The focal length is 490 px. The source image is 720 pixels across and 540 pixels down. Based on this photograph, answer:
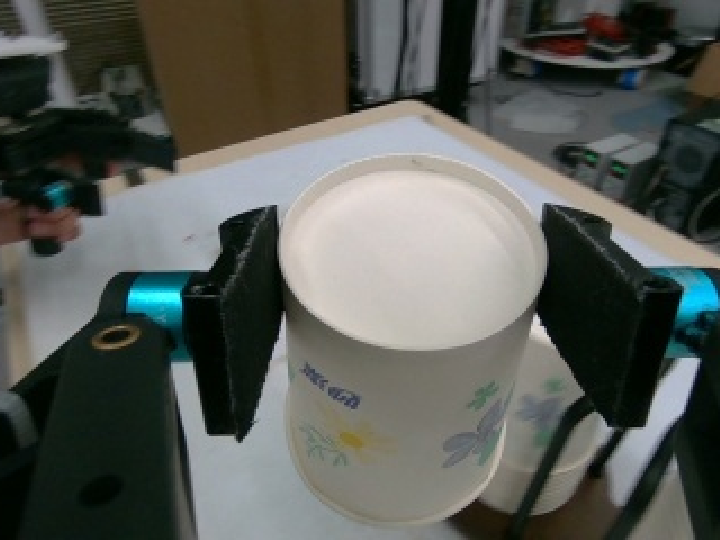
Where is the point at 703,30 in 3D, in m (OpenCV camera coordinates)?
(1.975, -1.380, 2.745)

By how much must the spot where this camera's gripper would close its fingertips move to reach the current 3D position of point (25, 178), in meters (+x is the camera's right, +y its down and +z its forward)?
(-0.214, -0.062, 0.187)

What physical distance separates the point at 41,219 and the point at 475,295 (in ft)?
1.288

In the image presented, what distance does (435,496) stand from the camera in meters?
0.117

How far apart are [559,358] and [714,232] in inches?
66.90

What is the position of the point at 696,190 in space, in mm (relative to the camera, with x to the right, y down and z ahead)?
(993, -236, 1412)

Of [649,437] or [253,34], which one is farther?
[253,34]

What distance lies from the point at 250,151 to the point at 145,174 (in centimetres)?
13.2

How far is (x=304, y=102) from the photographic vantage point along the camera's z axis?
6.696 ft

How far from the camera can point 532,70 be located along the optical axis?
282.5 centimetres

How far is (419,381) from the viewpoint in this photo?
86 mm

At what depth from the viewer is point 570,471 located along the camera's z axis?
228 millimetres

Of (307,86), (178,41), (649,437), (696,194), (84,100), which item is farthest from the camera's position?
(84,100)

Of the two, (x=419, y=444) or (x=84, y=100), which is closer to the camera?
(x=419, y=444)

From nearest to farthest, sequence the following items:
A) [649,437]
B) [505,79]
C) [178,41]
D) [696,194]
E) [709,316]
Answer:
1. [709,316]
2. [649,437]
3. [696,194]
4. [178,41]
5. [505,79]

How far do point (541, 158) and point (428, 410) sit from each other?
2.172m

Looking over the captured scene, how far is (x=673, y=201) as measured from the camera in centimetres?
150.1

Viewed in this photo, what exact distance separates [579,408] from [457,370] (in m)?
0.116

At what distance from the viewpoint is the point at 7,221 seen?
0.379m

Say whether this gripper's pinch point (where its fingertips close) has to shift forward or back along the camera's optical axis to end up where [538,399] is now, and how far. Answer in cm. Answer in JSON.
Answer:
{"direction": "forward", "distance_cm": 9.2}

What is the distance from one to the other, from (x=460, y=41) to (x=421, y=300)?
148.4 cm

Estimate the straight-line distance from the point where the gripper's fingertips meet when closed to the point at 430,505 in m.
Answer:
0.053

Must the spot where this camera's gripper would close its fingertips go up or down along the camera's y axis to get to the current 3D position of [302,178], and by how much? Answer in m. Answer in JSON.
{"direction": "up", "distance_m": 0.111}

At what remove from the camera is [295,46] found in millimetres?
1897

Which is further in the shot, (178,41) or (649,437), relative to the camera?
(178,41)

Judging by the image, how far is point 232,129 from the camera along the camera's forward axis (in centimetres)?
195.2

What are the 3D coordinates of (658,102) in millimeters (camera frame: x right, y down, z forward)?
(1570, -883, 2521)
